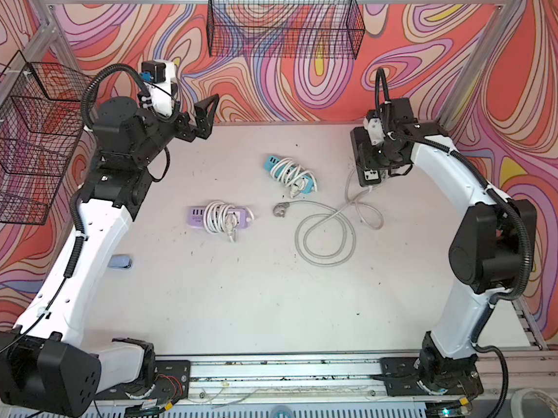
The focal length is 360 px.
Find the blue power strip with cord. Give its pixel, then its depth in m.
(299, 181), 0.997 m
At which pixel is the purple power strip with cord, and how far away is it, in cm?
(219, 217), 92.0 cm
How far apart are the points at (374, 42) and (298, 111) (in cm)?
32.9
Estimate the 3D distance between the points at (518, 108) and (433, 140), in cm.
45.3
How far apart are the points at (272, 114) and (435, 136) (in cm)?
66.0
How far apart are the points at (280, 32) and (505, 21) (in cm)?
59.8
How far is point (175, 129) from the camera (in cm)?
62.1
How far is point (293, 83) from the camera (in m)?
1.153
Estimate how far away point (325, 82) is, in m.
1.150
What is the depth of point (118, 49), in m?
1.046
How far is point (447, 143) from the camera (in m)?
0.634
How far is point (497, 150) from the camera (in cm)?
98.3
